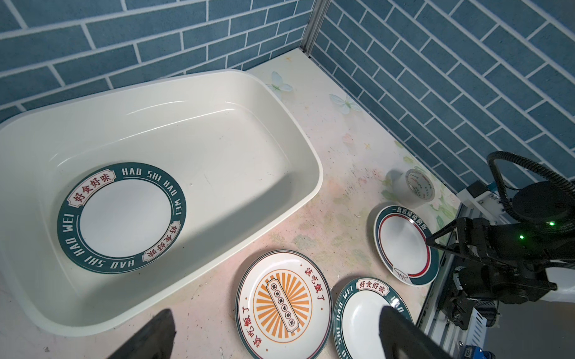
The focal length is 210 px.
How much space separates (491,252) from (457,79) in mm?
446

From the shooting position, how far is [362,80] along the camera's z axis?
0.76m

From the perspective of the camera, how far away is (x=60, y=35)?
0.952ft

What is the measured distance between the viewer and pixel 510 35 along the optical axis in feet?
1.68

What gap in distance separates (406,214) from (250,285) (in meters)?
0.43

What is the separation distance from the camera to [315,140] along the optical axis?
1.908 feet

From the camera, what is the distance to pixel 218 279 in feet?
1.16

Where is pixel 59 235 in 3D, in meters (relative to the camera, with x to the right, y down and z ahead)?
(-0.339, 0.076, 0.285)

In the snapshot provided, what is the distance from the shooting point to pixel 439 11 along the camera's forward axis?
56.6 centimetres

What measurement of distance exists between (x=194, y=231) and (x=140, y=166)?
0.15 m

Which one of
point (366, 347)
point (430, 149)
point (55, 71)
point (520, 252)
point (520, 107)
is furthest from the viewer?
point (430, 149)

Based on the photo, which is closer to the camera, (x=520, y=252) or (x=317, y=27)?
(x=520, y=252)

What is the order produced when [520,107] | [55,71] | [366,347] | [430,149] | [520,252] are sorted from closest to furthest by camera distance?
1. [55,71]
2. [520,252]
3. [366,347]
4. [520,107]
5. [430,149]

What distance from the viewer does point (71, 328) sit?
20.2 cm

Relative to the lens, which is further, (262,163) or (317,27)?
(317,27)

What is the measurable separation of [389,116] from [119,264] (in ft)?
2.71

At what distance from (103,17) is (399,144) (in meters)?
0.75

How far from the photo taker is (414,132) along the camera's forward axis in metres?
0.73

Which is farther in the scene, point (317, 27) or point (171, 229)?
point (317, 27)

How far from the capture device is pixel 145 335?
0.226ft

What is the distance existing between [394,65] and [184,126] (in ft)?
2.07

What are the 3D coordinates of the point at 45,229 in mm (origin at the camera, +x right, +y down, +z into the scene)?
(-361, 68, 284)

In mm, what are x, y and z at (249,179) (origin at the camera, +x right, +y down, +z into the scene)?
(-85, 2, 454)
